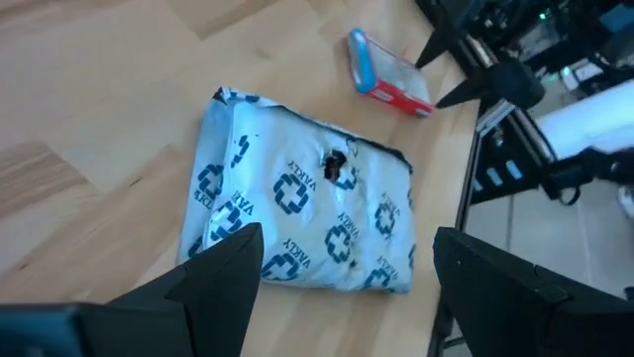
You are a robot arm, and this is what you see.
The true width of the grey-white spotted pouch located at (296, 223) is 12 centimetres.
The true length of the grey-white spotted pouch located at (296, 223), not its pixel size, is 19 centimetres.
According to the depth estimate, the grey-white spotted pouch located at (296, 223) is 21 centimetres from the camera.
